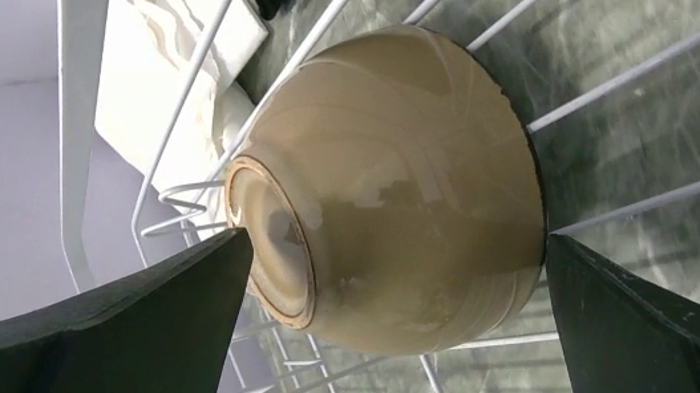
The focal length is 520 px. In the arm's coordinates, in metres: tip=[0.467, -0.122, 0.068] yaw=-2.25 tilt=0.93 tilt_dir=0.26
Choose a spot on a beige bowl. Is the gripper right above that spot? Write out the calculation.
Beige bowl: at (384, 194)
Going straight down, the gripper lands at: (401, 233)
Gap right in the picture ≈ 0.003 m
Gap up in the picture ≈ 0.017 m
Picture right, in the arm's axes = (cos(yaw), sin(yaw)) = (cos(-2.25), sin(-2.25)) = (-0.628, -0.778)
Picture up, in the arm's axes = (-sin(yaw), cos(yaw)) = (0.778, -0.628)
Move = gap right × picture right + gap up × picture up = 0.003 × (-0.628, -0.778) + 0.017 × (0.778, -0.628) = (0.011, -0.013) m
Target = tip + move = (0.467, -0.122) + (0.011, -0.013) = (0.478, -0.135) m
Length of the move = √(0.011² + (-0.013)²) = 0.017 m
Lined up (within 0.02 m)? 0.017 < 0.02, so yes
